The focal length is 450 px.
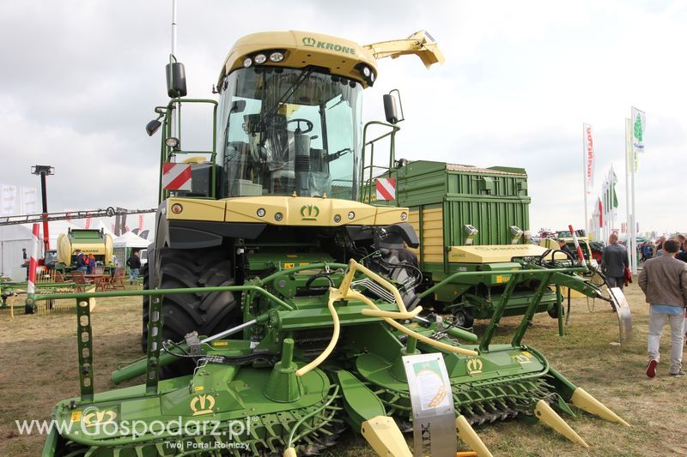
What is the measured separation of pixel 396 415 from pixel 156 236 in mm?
3193

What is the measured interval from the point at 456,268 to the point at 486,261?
2.41 ft

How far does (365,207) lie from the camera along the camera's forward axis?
4453 millimetres

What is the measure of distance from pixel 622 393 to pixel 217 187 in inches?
184

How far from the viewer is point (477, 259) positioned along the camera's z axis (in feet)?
25.4

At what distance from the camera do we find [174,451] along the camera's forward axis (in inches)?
100

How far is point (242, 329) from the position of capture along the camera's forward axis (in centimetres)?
333

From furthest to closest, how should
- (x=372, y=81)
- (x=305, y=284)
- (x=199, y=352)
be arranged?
1. (x=372, y=81)
2. (x=305, y=284)
3. (x=199, y=352)

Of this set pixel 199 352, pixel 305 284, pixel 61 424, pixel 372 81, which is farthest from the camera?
pixel 372 81

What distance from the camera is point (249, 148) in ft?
14.6

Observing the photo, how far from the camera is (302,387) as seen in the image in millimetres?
3062

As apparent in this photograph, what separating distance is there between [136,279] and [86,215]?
27.9ft

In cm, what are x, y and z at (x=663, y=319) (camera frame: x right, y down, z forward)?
(387, 110, 542)

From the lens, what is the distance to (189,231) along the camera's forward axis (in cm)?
387

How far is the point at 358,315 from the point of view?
10.7 feet

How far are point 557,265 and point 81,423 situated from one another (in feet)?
18.6

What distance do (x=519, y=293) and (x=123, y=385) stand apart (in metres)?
6.16

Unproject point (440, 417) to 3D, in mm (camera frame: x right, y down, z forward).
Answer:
(576, 1121, 2646)

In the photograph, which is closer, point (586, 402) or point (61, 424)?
point (61, 424)

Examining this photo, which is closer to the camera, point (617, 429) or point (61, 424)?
point (61, 424)

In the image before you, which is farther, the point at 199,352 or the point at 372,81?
the point at 372,81

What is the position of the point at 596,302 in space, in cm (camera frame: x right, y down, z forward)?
(660, 193, 1169)

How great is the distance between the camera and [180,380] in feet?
10.1
